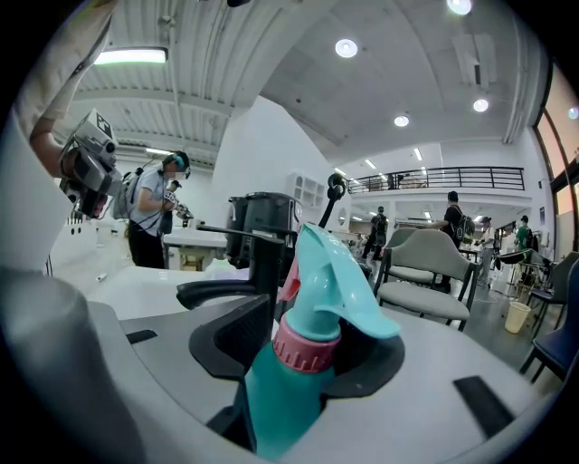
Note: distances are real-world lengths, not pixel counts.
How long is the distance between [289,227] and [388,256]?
1.174 metres

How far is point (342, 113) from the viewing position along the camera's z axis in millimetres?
4295

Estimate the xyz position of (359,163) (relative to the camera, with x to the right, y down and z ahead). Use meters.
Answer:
(3.623, -3.712, 6.705)

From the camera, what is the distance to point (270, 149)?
2.564 meters

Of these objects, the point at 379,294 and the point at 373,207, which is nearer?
the point at 379,294

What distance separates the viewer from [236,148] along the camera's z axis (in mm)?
1603

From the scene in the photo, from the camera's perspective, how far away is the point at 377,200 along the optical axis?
16.488 feet

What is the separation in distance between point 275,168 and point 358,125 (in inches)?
193.41

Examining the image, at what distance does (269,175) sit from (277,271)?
108.38 inches

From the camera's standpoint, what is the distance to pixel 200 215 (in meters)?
3.840

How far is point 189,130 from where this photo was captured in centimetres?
226.7

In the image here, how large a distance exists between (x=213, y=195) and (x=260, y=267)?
1.763 meters

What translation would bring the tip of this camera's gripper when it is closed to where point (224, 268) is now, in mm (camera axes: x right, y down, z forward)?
(-174, 46, 223)

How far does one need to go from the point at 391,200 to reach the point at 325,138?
424.5 cm

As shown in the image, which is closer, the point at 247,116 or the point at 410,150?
the point at 247,116

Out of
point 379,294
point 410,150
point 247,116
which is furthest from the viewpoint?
point 410,150

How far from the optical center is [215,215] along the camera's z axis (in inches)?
62.17

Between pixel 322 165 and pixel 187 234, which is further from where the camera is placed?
pixel 322 165

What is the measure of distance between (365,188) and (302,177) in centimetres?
436.6

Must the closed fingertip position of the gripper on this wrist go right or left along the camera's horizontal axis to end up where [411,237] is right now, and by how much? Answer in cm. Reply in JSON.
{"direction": "right", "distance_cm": 77.9}

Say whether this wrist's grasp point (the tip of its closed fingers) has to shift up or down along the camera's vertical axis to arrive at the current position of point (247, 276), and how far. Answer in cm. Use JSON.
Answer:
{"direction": "down", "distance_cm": 3.8}

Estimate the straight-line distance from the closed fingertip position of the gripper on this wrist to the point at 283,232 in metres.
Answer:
0.791

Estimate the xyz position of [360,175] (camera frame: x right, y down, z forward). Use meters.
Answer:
(3.854, -3.213, 7.172)

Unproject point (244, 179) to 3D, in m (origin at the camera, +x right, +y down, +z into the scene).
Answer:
(-0.867, -0.894, 2.247)

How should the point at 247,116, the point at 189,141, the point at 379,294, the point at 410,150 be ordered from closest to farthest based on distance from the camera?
the point at 379,294
the point at 247,116
the point at 189,141
the point at 410,150

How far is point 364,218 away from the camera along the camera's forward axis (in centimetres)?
659.6

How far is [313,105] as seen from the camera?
4163 millimetres
